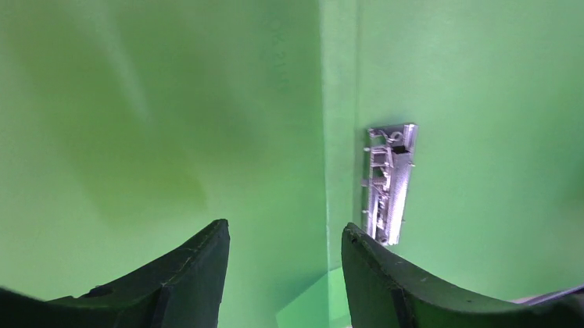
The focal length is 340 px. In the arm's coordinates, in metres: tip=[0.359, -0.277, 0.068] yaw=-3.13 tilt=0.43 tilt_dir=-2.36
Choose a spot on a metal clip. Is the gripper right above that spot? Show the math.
Metal clip: pixel (390, 150)
Going straight down, the gripper lands at: (255, 176)
Error right in the image ≈ 0.083 m
Error up in the image ≈ 0.006 m
Image right, in the arm's axes = (cos(yaw), sin(yaw)) = (cos(-3.13), sin(-3.13)) = (-1.000, -0.012)
Image up, in the arm's axes = (-sin(yaw), cos(yaw)) = (0.012, -1.000)
Move = error right · image right + error up · image up = 0.083 · (-1.000, -0.012) + 0.006 · (0.012, -1.000) = (-0.083, -0.007) m
Goal = tip + move = (0.359, -0.277) + (-0.083, -0.007) = (0.276, -0.284) m
Distance to move = √((-0.083)² + (-0.007)²) = 0.083 m
Lined up (within 0.02 m)? 0.083 ≥ 0.02, so no
